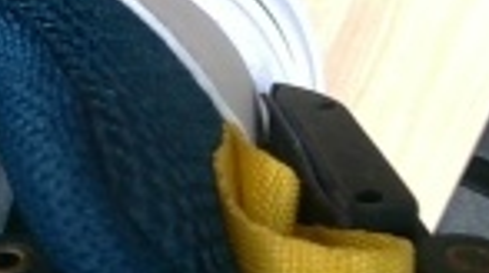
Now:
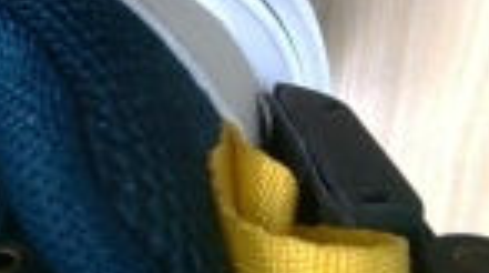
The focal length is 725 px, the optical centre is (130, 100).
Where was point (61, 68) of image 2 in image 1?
moved
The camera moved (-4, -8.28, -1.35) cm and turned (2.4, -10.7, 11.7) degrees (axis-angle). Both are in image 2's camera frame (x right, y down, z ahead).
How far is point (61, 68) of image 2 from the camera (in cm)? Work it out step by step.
In image 1: it moved, so can't triangulate
Depth by eye ≈ 8.0 cm
